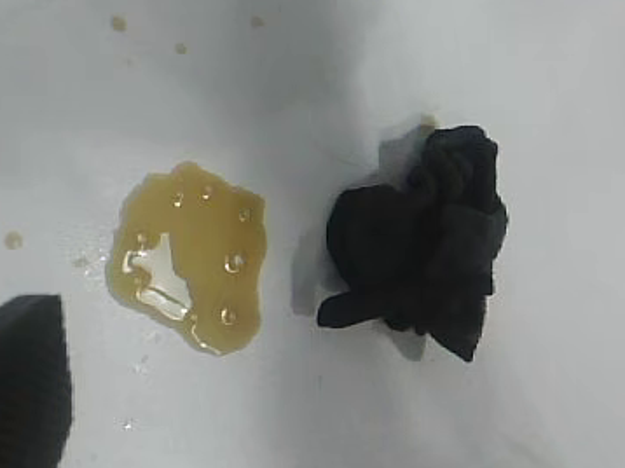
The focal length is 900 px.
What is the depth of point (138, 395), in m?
0.29
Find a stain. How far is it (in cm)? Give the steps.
Pixel: (219, 241)
Endpoints: (163, 322), (229, 186)
Span in the image = √((229 − 163)² + (322 − 186)²) = 151 px
Real span ≈ 5.5 cm
Depth = focal length × real span ÷ span in the image = 900 × 5.5 ÷ 151 = 32.8 cm
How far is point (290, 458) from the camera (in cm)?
33.9
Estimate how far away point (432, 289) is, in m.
0.36
